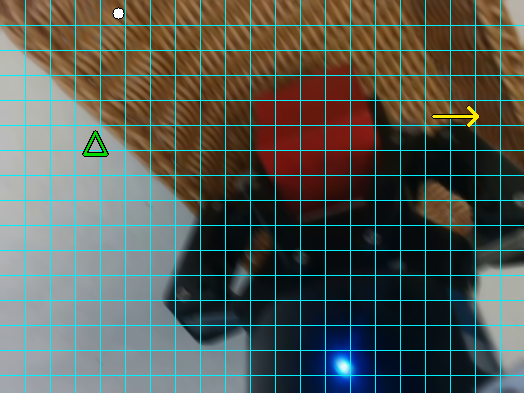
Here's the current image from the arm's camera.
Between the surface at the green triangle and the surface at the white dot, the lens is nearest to the surface at the white dot.
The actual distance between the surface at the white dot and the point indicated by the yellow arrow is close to 21.7 cm.
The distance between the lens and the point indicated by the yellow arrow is 30.8 cm.
